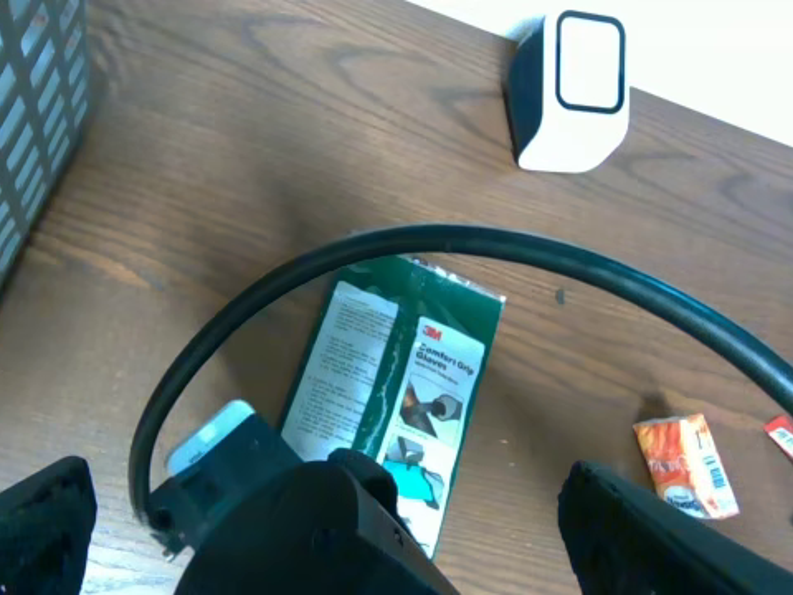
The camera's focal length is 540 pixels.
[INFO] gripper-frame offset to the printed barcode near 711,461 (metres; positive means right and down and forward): (+0.294, +0.217, +0.239)
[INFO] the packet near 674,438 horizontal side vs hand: right
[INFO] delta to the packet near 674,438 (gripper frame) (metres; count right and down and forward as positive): (+0.271, +0.207, +0.253)
